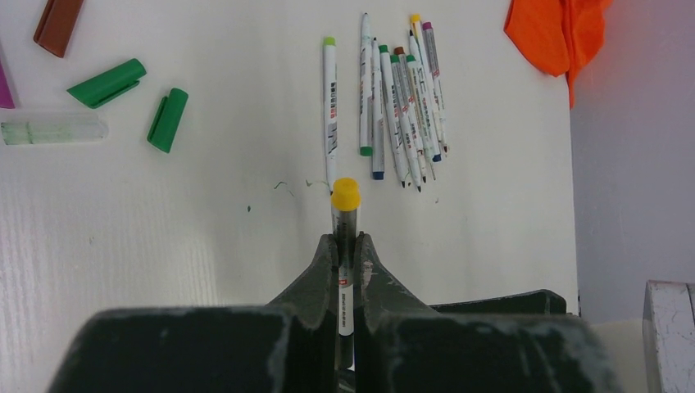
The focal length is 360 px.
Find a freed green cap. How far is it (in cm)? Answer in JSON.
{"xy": [97, 90], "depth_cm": 20.2}
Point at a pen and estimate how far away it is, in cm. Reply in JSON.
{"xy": [377, 97], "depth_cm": 32.3}
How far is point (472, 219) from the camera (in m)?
0.41
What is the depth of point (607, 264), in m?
0.61
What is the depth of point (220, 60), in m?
0.25
